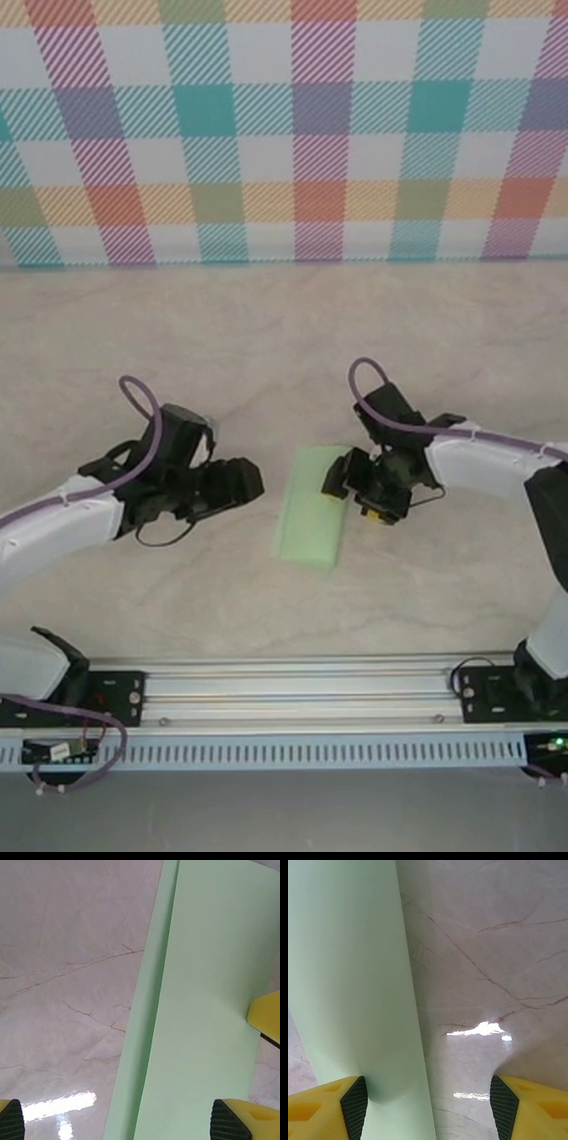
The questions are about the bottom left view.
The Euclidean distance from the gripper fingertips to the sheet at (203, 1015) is 5.1 inches.
